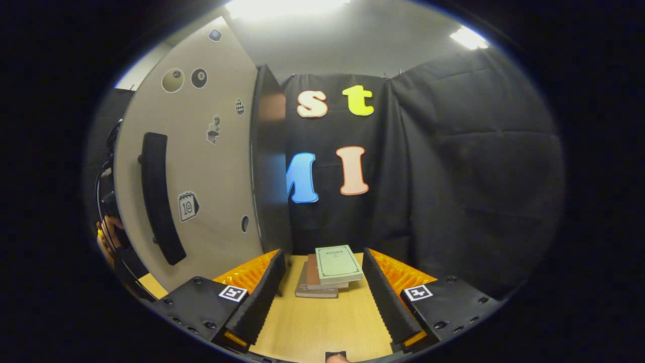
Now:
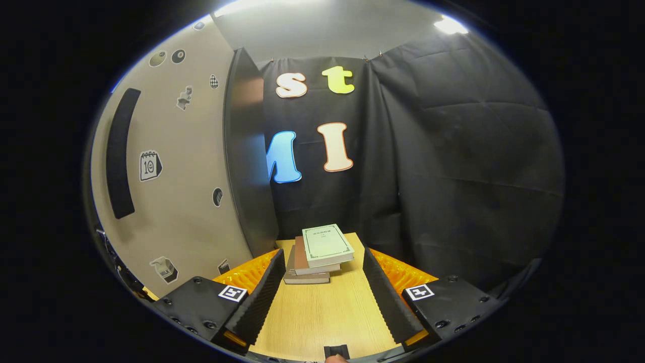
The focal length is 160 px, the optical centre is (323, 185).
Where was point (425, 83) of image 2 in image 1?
[443, 108]
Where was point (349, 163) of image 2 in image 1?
[365, 187]
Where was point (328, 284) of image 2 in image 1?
[335, 299]
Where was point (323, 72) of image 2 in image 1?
[344, 92]
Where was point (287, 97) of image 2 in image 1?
[308, 117]
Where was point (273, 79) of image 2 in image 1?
[295, 96]
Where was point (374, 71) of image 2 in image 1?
[393, 91]
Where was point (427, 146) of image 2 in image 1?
[441, 173]
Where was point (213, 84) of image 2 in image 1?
[239, 110]
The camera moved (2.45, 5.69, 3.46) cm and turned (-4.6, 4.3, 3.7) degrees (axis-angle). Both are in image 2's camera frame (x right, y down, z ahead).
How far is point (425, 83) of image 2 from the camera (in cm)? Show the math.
In image 1: (443, 108)
Lens distortion: too large to triangulate
Estimated depth ≈ 52.8 cm
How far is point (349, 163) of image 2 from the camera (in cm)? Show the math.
In image 1: (365, 187)
Lens distortion: small
With the camera's turn undone = (365, 187) rotated by (4.6, -4.3, -3.7) degrees = (352, 172)
Parallax in y = 172 - 163 = 9 px, too small to triangulate
Estimated depth ≈ 85.9 cm
